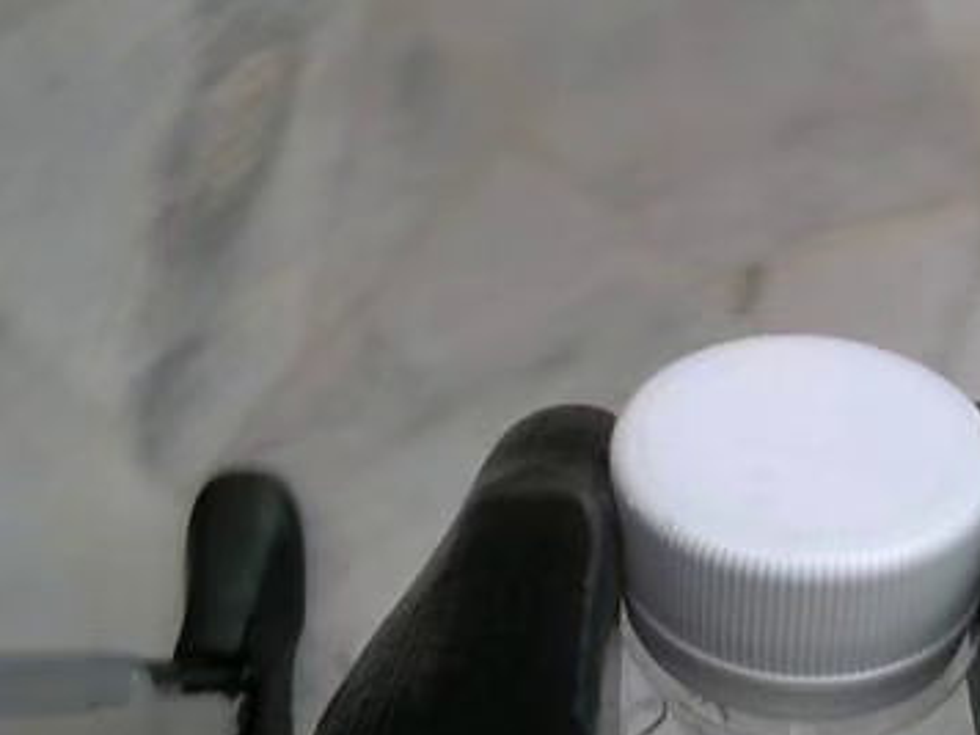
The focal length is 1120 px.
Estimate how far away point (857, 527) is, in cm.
7.5
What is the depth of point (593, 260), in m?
0.71
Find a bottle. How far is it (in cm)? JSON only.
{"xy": [868, 538], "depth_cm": 7.4}
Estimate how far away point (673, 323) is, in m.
0.70
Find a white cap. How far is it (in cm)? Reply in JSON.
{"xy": [807, 483], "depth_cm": 7.8}
